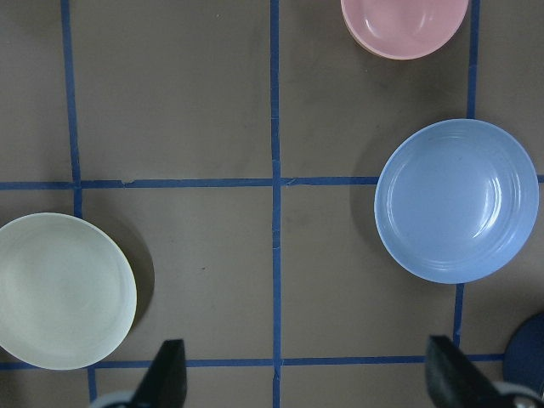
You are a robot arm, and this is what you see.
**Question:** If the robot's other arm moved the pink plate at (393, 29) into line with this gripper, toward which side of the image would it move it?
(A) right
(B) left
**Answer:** B

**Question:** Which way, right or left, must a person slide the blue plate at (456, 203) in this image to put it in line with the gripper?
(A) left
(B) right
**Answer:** A

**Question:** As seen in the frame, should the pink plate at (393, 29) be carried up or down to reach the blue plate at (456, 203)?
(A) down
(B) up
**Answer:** A

